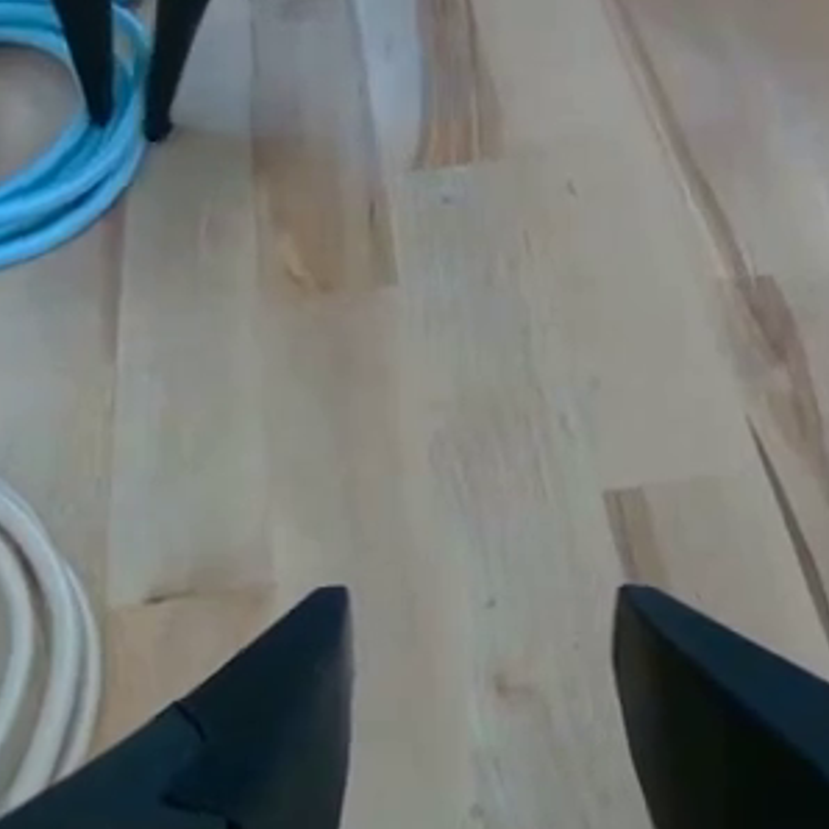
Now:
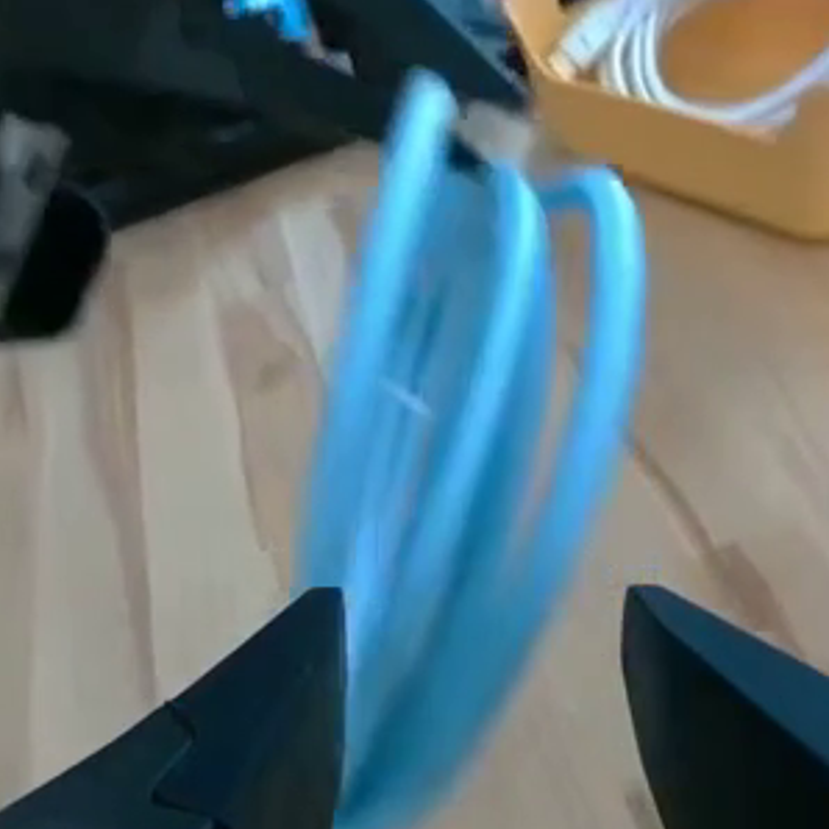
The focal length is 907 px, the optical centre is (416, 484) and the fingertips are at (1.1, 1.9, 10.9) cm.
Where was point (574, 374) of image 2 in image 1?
[638, 74]
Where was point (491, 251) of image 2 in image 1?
out of view
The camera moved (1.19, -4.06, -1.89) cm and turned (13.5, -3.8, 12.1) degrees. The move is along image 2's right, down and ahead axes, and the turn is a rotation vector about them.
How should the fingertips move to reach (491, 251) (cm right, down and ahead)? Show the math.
Same point in image 1: out of view, so can't triangulate
Estimated depth ≈ 12.3 cm
Right of the camera = (x - centre x) × depth / focal length = (491 - 416) × 12.3 / 907 = 1.0 cm
Down from the camera = (y - centre y) × depth / focal length = (251 - 484) × 12.3 / 907 = -3.2 cm
From the fingertips = (right, down, depth) - fingertips = (1.0, -3.2, 12.3) - (1.1, 1.9, 10.9) = (-0.1, -5.1, 1.4) cm
Would the fingertips close on that exact spot? no
